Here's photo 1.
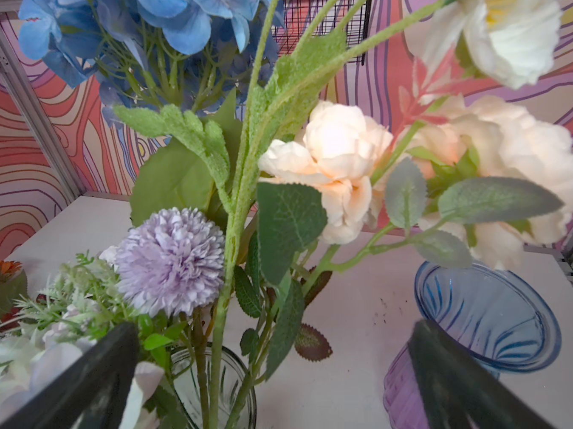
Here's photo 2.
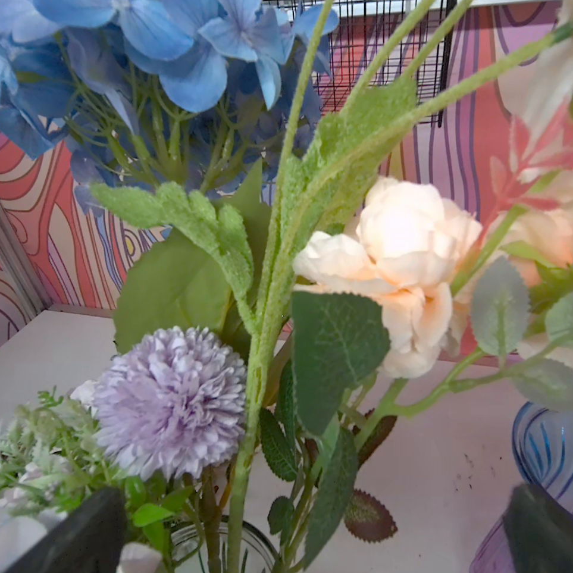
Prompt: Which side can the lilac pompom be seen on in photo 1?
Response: left

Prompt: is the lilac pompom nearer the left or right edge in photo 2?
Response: left

